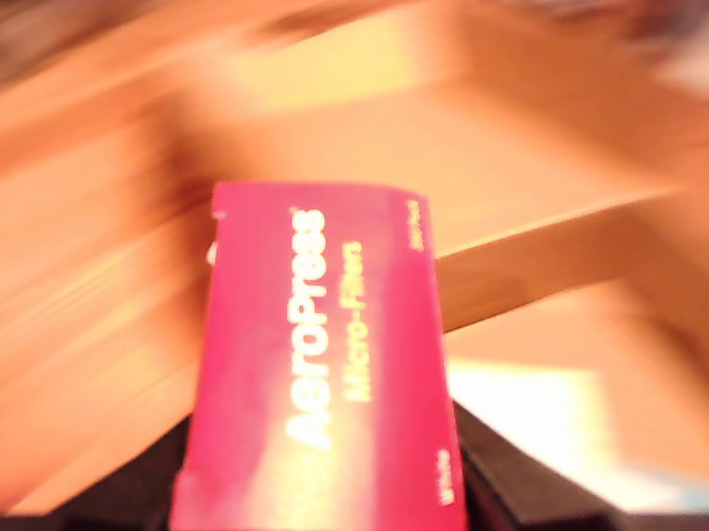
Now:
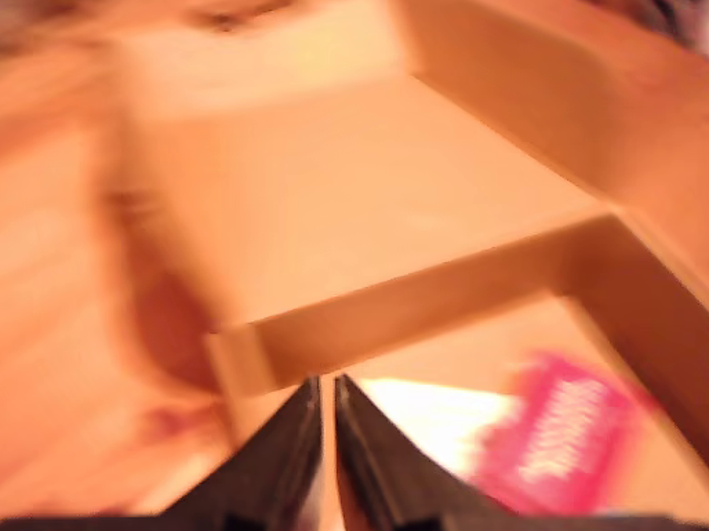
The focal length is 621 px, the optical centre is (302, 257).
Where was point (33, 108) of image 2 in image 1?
[75, 108]
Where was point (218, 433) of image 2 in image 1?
hidden
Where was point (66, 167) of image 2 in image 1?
[116, 162]
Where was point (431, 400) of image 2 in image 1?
[500, 375]
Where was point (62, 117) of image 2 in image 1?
[106, 117]
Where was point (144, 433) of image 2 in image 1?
hidden
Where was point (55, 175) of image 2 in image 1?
[106, 170]
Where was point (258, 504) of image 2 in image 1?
on the gripper
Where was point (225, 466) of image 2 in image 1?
on the gripper
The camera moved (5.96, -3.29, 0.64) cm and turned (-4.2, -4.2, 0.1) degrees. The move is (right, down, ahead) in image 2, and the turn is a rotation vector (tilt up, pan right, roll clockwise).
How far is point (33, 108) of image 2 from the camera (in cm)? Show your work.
In image 1: (75, 108)
Lens distortion: small
Corrected for the turn = (75, 108) rotated by (4.2, 4.2, -0.1) degrees = (121, 63)
Shift in x = 121 − 33 = 88 px
Pixels from centre = 121 − 302 = -181 px
Depth = (focal length × move right − pixels from centre × move ahead) ÷ shift = (621 × 5.96 − (-181) × 0.64) ÷ 88 = (3701.16 − (-115.84)) ÷ 88 = 3817 ÷ 88 = 43.4 cm
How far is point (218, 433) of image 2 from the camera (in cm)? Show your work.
In image 1: hidden, so can't triangulate
Depth by eye ≈ 28.9 cm
